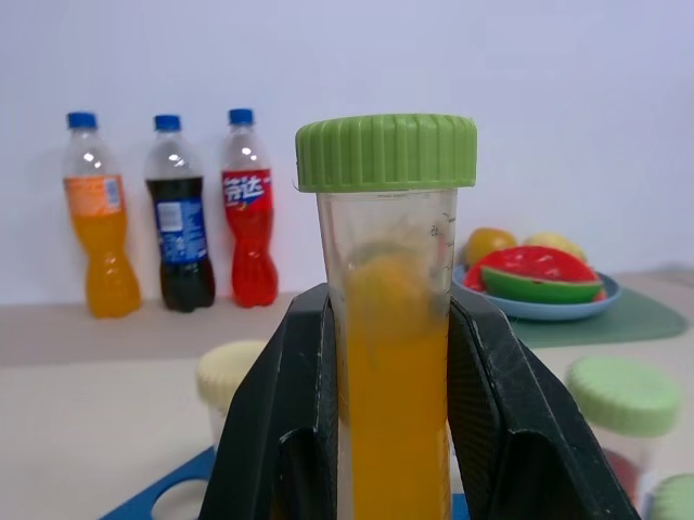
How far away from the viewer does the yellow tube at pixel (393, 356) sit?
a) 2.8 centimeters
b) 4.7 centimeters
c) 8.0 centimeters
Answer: c) 8.0 centimeters
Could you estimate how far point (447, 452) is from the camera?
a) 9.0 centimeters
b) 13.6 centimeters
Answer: a) 9.0 centimeters
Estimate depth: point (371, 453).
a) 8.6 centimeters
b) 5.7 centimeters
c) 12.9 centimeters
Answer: a) 8.6 centimeters
